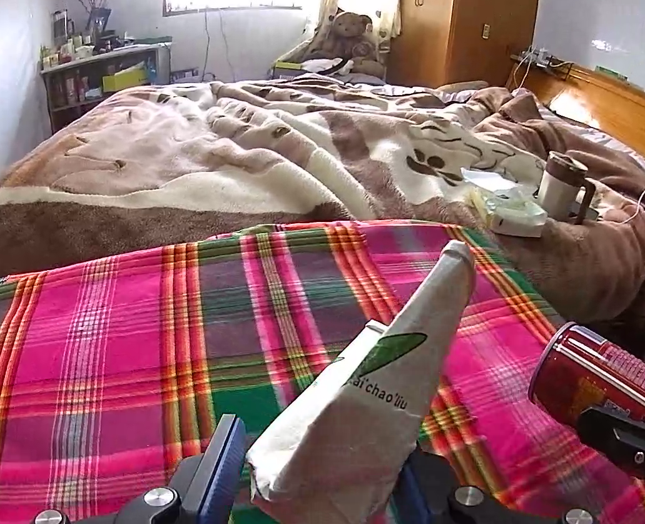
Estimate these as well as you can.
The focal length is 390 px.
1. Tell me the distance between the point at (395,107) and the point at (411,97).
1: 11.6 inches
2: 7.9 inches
1
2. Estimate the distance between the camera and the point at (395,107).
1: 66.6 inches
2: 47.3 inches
2
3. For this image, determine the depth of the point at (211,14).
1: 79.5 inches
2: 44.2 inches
1
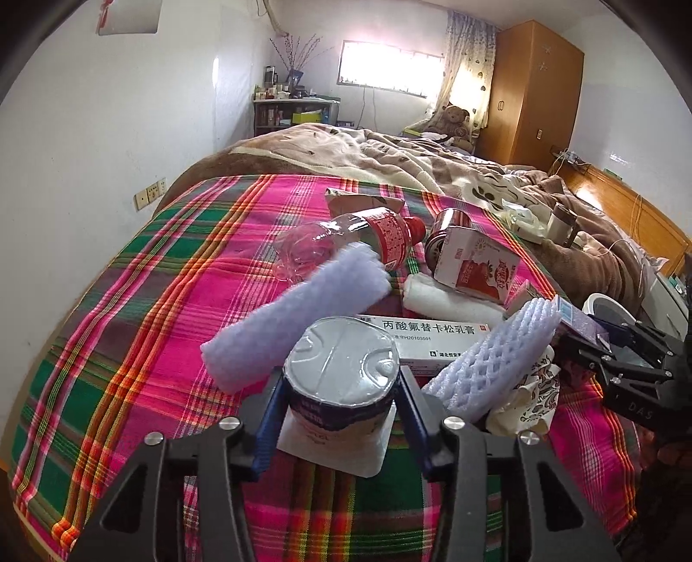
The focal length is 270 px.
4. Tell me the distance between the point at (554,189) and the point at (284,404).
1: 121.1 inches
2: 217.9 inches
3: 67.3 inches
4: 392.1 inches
3
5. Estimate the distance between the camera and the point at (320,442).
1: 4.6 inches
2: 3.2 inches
1
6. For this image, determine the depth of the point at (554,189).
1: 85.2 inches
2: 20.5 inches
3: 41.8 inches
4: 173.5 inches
3
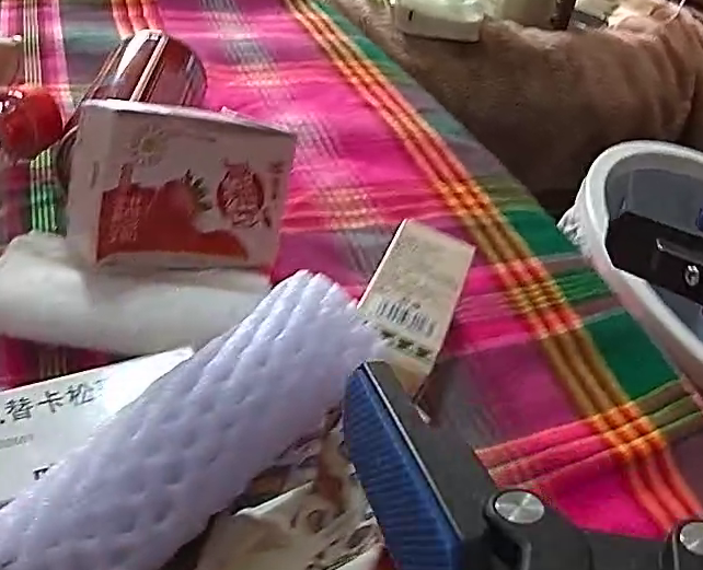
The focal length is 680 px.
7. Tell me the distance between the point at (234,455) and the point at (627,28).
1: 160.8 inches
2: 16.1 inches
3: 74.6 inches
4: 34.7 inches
4
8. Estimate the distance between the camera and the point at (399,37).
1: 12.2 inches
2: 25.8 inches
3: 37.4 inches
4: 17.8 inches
2
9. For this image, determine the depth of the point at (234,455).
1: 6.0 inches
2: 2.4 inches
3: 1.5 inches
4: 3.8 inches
1
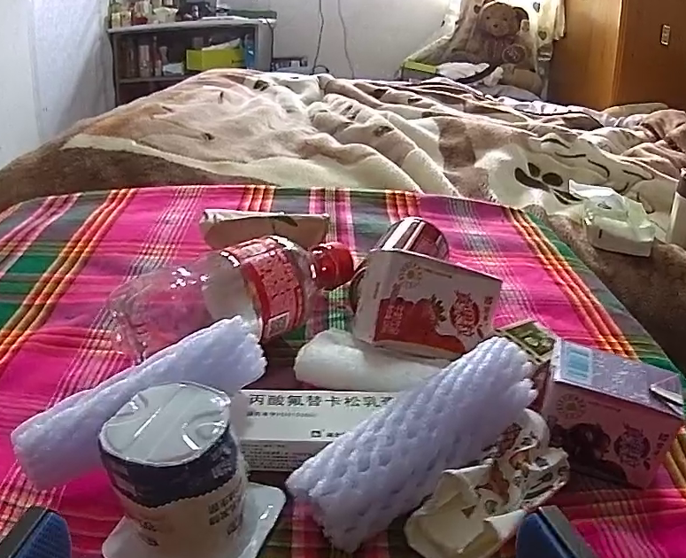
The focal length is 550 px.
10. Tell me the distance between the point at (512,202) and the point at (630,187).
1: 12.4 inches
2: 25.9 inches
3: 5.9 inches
1
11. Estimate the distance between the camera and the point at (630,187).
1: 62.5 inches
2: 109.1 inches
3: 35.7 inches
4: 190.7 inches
3
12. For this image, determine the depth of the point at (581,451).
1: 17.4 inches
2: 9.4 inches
2
